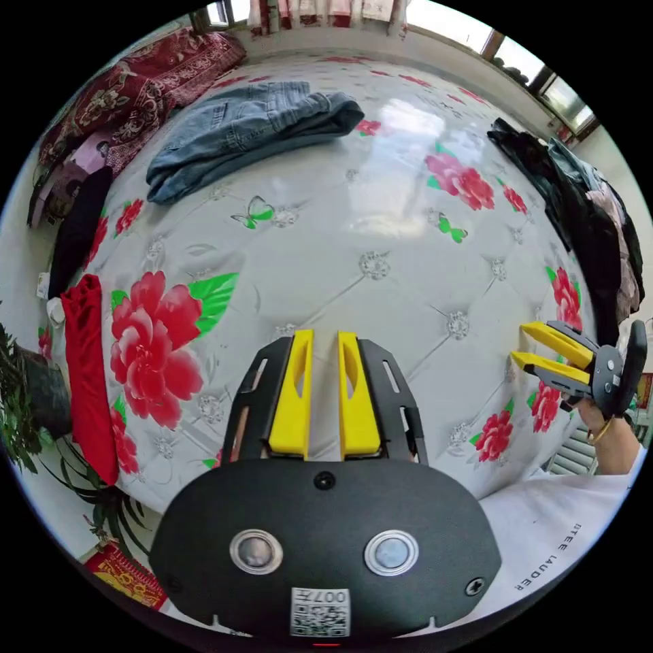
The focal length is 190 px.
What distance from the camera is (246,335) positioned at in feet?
0.54

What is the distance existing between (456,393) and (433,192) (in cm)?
24.6

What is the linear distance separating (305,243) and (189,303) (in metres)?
0.13

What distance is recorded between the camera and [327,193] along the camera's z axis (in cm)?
18.0

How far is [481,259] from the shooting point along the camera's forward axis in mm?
180

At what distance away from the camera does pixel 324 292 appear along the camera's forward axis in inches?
6.66

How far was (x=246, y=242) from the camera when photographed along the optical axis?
17.1 centimetres

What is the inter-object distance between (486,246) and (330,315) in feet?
0.73

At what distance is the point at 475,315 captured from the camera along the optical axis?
6.81 inches

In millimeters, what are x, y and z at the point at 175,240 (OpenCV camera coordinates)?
(-182, -108, 170)

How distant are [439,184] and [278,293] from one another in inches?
10.21

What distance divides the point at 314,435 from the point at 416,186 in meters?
0.31

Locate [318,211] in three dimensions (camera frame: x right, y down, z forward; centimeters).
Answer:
(-1.0, -12.4, 17.7)

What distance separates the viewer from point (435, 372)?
167 mm

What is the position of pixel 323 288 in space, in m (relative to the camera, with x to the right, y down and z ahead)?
(-0.004, -0.038, 0.170)

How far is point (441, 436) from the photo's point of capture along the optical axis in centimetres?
16.2

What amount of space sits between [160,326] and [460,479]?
39.3 centimetres

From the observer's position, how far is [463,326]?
0.563ft
